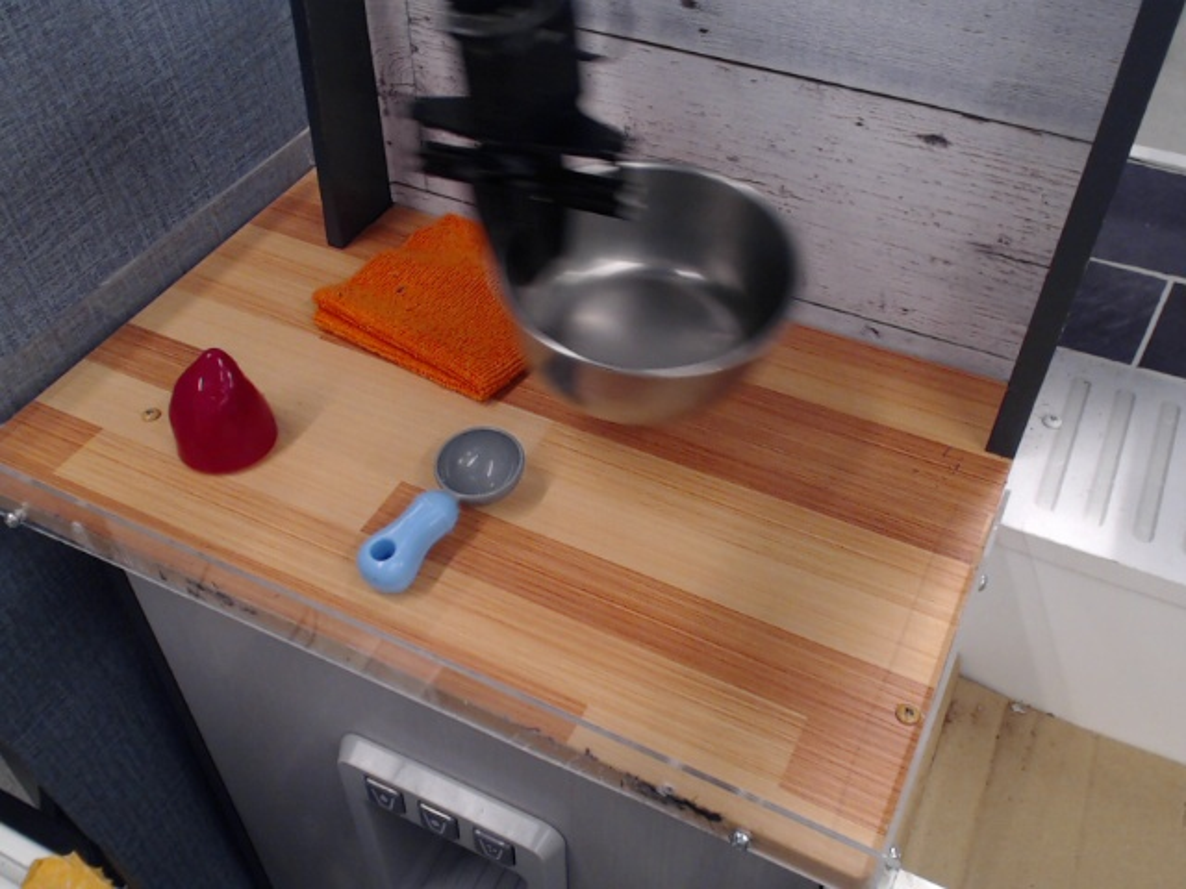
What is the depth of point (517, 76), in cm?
40.8
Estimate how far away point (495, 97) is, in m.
0.42
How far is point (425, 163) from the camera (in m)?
0.47
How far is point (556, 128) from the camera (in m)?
0.43
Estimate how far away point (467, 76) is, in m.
0.42
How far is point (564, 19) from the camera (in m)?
0.42
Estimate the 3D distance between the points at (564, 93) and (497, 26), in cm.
4.7
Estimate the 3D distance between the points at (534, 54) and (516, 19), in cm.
1.7
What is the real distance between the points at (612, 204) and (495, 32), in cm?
7.7
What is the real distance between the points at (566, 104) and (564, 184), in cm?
3.2
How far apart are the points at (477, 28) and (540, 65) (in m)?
0.03
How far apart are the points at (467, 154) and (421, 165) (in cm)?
2.4
